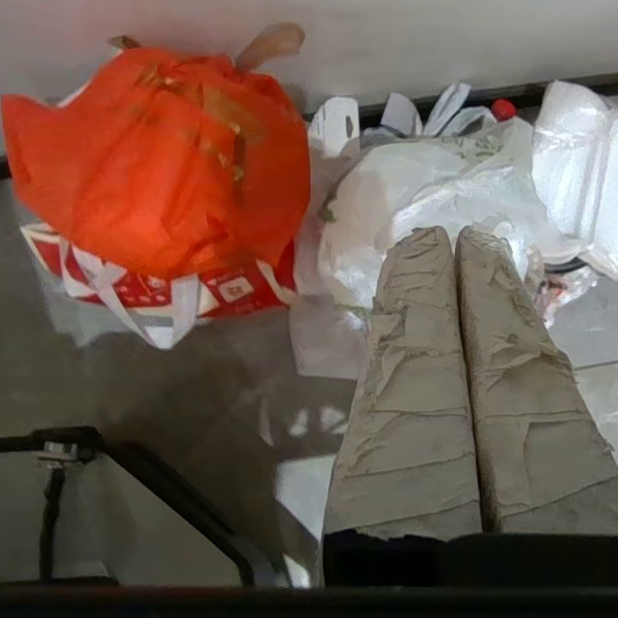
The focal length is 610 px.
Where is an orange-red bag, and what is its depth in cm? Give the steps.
Location: (161, 167)
Edge pixels: (13, 179), (306, 145)
Apparent size = sqrt((306 - 13)^2 + (179 - 145)^2) = 295 px
Physical size ≈ 24.0 cm
Distance = focal length * physical size / apparent size = 610 * 24.0 / 295 = 49.6 cm
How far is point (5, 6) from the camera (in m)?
0.49
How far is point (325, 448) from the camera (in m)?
0.74
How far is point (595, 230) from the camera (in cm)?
66.1
